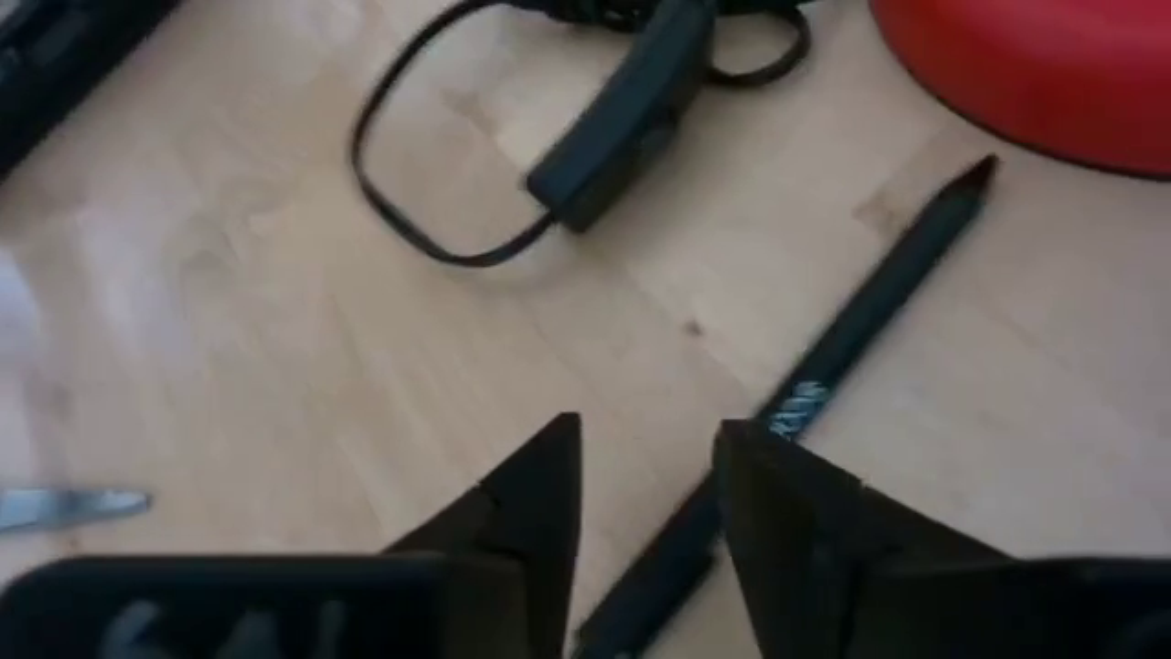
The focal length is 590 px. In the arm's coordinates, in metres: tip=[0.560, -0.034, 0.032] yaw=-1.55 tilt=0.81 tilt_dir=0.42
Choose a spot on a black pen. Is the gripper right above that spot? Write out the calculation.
Black pen: at (635, 610)
Where the gripper would land: (686, 457)
Gap right in the image ≈ -0.013 m
Gap up in the image ≈ -0.033 m
Image right, in the arm's axes = (cos(yaw), sin(yaw)) = (cos(-1.55), sin(-1.55)) = (0.021, -1.000)
Image up, in the arm's axes = (-sin(yaw), cos(yaw)) = (1.000, 0.021)
Move = gap right × image right + gap up × image up = -0.013 × (0.021, -1.000) + (-0.033) × (1.000, 0.021) = (-0.033, 0.012) m
Goal = tip + move = (0.560, -0.034) + (-0.033, 0.012) = (0.527, -0.022) m
Distance to move = √((-0.033)² + 0.012²) = 0.035 m
Lined up (within 0.02 m)? 0.035 ≥ 0.02, so no
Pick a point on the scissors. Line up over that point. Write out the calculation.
Scissors: at (39, 509)
Where the gripper would land: (686, 457)
Gap right in the image ≈ -0.227 m
Gap up in the image ≈ -0.007 m
Image right, in the arm's axes = (cos(yaw), sin(yaw)) = (cos(-1.55), sin(-1.55)) = (0.021, -1.000)
Image up, in the arm's axes = (-sin(yaw), cos(yaw)) = (1.000, 0.021)
Move = gap right × image right + gap up × image up = -0.227 × (0.021, -1.000) + (-0.007) × (1.000, 0.021) = (-0.012, 0.227) m
Goal = tip + move = (0.560, -0.034) + (-0.012, 0.227) = (0.548, 0.193) m
Distance to move = √((-0.012)² + 0.227²) = 0.227 m
Lined up to begin with (within 0.02 m)? 0.227 ≥ 0.02, so no
